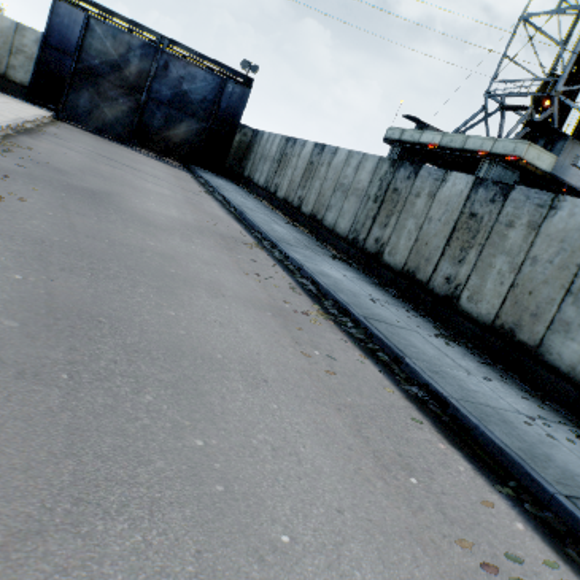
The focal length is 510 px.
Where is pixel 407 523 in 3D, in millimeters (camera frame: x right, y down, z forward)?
(918, 1808, 3927)

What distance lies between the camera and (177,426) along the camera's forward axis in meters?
3.99

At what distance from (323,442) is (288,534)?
1.40 meters

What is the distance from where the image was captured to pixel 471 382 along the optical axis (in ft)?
25.8

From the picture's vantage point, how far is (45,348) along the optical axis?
435 cm

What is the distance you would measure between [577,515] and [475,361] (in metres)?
4.78

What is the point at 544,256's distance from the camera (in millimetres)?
9511

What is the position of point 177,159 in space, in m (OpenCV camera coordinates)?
(-6.77, -7.90, 30.90)

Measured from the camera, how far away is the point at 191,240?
10847 mm

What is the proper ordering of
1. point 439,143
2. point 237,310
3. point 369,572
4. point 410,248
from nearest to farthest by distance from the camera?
1. point 369,572
2. point 237,310
3. point 410,248
4. point 439,143

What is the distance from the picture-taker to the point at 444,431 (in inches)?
238

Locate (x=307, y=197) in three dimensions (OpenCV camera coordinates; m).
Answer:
(0.75, -3.78, 20.78)

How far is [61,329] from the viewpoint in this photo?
4.79m

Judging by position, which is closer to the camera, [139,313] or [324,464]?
[324,464]

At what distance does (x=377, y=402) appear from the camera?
6.09m

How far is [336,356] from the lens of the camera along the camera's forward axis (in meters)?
7.16

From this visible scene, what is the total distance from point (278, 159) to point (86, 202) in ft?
53.2

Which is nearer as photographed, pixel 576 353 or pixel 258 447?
pixel 258 447

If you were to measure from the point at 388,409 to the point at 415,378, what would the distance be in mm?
1455

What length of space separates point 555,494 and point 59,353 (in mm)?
4875

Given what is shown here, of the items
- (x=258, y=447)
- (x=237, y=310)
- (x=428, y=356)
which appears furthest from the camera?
(x=428, y=356)

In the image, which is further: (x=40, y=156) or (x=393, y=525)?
(x=40, y=156)

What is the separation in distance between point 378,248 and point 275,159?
42.1ft
